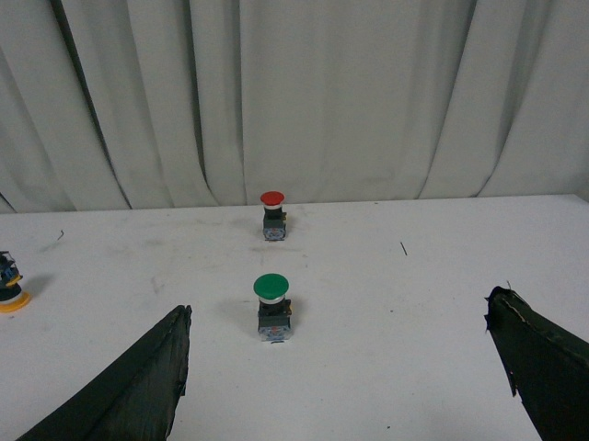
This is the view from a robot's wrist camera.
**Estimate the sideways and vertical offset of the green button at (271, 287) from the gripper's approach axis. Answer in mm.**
35 millimetres left, 184 millimetres down

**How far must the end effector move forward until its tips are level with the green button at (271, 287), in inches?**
Roughly 9.0 inches

